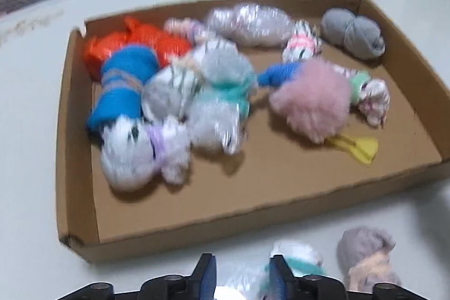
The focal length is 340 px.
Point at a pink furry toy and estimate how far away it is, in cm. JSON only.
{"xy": [312, 99], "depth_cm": 23.9}
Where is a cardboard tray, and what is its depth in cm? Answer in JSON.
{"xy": [281, 178], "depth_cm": 25.4}
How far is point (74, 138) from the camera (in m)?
0.220
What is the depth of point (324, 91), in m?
0.238
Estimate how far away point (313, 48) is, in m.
0.306
